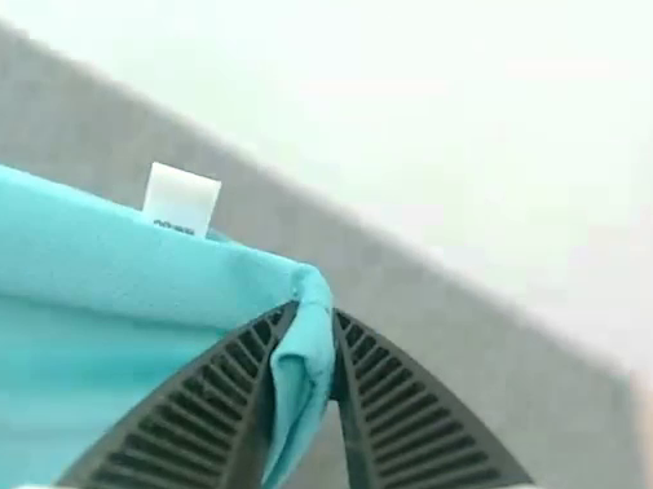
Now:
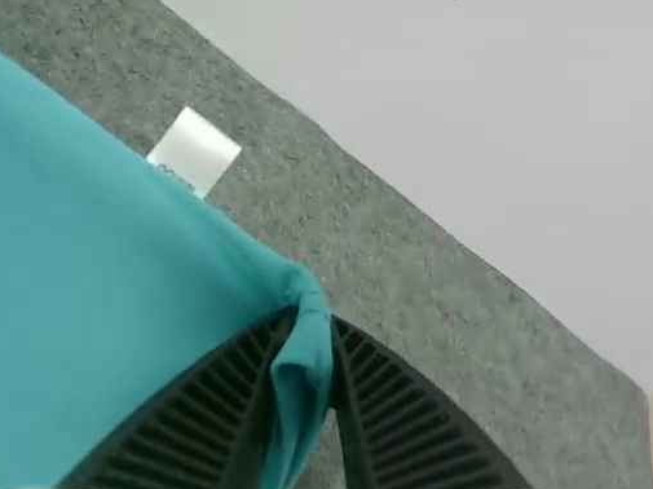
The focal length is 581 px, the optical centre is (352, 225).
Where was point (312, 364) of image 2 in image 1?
moved
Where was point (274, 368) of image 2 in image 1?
on the gripper
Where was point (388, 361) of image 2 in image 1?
on the gripper
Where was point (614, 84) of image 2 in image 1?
[528, 187]
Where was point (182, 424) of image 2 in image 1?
on the gripper
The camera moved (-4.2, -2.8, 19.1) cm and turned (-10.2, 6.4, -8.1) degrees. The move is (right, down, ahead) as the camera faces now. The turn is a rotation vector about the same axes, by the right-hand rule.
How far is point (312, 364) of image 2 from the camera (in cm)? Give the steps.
Same point in image 1: it moved, so can't triangulate
Depth by eye ≈ 11.4 cm
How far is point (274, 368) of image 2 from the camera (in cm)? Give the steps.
Same point in image 1: it moves with the camera, so can't triangulate
Depth by eye ≈ 11.0 cm
